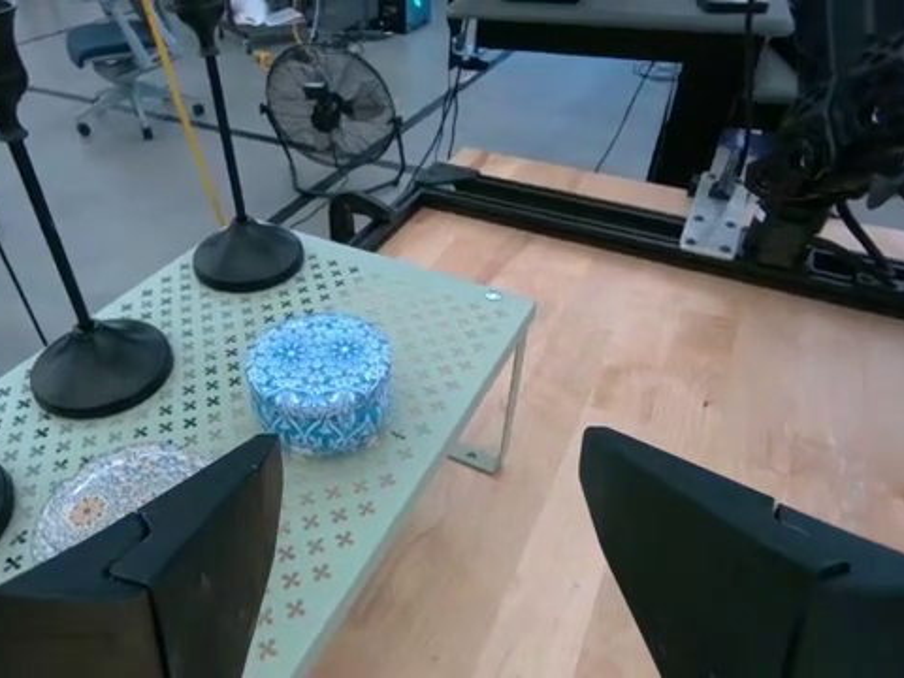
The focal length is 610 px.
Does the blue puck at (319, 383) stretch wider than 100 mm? No.
